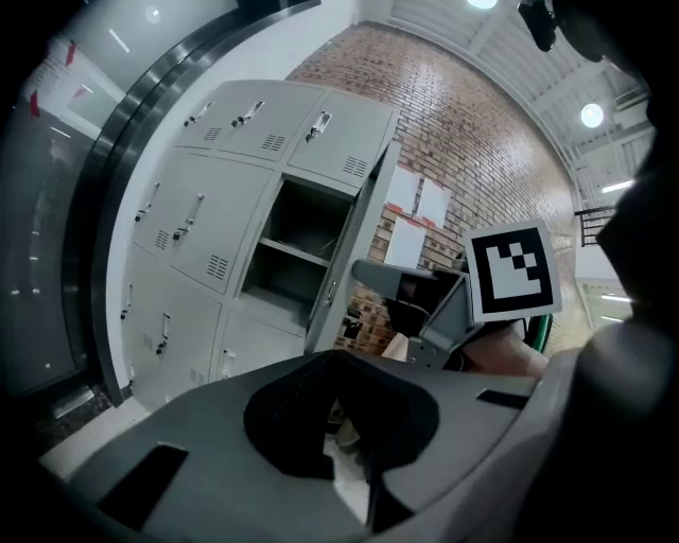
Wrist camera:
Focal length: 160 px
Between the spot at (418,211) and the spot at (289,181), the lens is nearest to the spot at (289,181).
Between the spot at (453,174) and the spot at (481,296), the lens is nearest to the spot at (481,296).
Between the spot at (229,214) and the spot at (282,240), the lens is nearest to the spot at (229,214).
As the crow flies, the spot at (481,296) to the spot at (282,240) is 30 in.
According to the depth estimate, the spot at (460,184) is 38 in from the camera.
